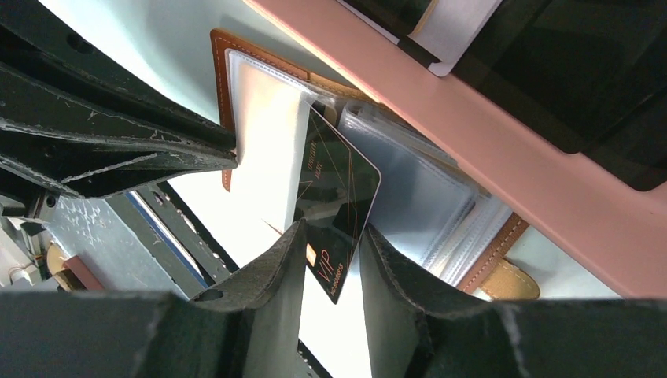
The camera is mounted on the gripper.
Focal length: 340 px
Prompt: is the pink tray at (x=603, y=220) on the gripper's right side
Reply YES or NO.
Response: YES

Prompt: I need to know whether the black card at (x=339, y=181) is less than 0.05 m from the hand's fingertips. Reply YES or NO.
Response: YES

